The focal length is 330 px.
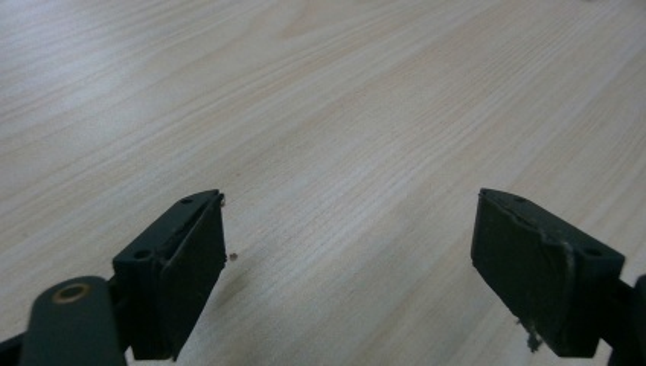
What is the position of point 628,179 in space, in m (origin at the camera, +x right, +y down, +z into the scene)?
(0.135, -0.002, 0.145)

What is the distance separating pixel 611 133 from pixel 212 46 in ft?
0.660

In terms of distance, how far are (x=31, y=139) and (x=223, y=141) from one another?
0.250 feet

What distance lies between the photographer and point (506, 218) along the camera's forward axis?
0.078 meters

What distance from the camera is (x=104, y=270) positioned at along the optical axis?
110mm

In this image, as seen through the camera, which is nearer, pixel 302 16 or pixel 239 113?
pixel 239 113

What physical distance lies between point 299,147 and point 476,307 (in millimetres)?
90

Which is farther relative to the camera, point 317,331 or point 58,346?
point 317,331

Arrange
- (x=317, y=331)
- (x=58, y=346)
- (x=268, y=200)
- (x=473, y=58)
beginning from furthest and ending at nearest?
(x=473, y=58)
(x=268, y=200)
(x=317, y=331)
(x=58, y=346)

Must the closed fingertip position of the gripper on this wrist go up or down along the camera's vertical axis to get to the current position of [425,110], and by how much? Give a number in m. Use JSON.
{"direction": "up", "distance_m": 0.042}

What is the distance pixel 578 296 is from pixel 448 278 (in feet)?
0.190

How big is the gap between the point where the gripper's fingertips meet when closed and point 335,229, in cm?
1.5

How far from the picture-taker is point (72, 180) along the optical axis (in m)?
0.125

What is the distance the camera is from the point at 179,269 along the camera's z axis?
0.069 metres

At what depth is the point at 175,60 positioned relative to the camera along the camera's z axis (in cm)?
16.1

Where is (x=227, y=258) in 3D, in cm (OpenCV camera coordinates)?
(-3.3, 2.6, 11.6)

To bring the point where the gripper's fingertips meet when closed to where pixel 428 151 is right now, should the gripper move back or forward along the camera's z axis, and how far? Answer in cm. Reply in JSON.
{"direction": "forward", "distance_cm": 3.1}

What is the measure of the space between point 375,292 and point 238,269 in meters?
0.048

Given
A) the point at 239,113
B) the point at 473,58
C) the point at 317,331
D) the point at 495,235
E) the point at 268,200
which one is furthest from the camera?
the point at 473,58

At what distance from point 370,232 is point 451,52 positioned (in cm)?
11.7

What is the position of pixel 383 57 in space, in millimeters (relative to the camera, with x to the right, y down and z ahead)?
(31, -66, 173)

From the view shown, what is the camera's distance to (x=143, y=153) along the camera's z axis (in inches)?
5.26

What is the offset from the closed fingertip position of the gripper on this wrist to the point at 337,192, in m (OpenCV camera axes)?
(-0.004, -0.004, 0.018)

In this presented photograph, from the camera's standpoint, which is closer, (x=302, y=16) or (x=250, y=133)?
(x=250, y=133)

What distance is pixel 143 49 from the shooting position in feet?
0.536

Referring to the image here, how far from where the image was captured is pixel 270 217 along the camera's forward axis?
0.124 m

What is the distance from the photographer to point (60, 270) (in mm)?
109
